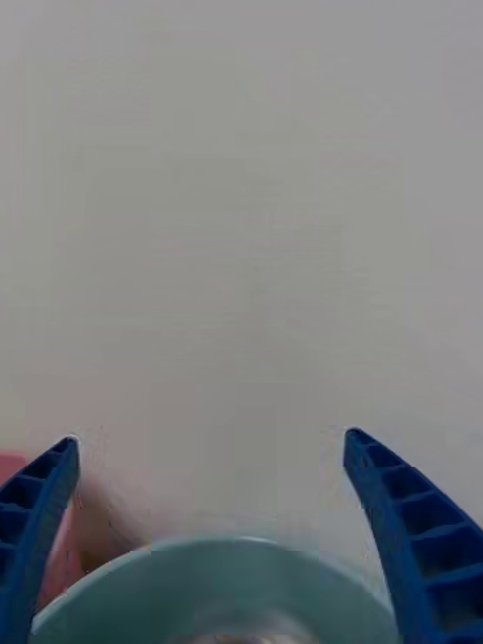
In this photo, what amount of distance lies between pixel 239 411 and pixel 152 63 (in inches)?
6.30

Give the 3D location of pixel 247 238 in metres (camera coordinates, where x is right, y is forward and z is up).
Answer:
(0.002, 0.215, 0.035)

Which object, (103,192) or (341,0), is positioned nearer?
(341,0)

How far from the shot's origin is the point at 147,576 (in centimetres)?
23.8

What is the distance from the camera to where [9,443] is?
0.365 metres

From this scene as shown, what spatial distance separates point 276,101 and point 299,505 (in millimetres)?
185

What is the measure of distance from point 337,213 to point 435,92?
51 mm

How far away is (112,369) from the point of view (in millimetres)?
283

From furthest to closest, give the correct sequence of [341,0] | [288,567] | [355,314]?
[288,567], [355,314], [341,0]

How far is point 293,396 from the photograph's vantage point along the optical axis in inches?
9.18

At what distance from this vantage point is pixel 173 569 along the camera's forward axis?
0.793 ft

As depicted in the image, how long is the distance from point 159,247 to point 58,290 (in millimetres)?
79

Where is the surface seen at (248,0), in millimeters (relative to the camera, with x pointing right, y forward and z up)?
(3, 182, 117)

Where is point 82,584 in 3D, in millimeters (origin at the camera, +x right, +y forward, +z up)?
(-69, 222, -114)

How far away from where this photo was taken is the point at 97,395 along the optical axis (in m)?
0.299

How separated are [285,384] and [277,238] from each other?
6.7 centimetres

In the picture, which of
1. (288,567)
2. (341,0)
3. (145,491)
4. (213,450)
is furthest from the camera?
(145,491)

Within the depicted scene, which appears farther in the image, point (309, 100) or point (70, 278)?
point (70, 278)

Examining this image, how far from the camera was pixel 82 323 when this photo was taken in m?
0.282

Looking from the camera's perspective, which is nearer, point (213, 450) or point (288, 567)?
point (288, 567)

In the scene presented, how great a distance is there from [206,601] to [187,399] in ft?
0.314

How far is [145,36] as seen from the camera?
0.204m

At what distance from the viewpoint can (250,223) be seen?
0.213 metres
